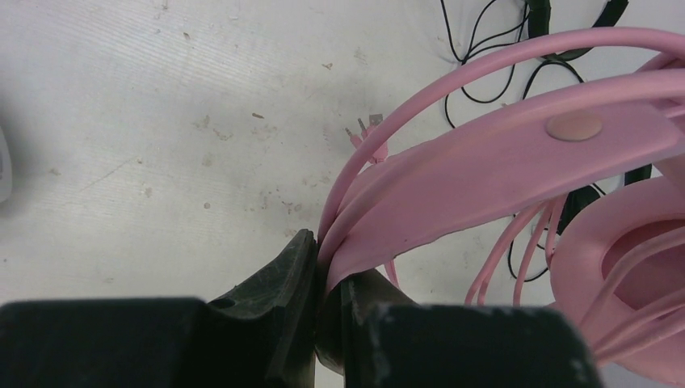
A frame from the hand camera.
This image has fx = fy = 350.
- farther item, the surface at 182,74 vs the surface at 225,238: The surface at 225,238
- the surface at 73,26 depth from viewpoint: 29.5 cm
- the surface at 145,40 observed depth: 31.5 cm
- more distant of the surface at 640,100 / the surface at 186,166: The surface at 186,166
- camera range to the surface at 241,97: 35.5 cm
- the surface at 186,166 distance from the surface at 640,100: 35.8 cm
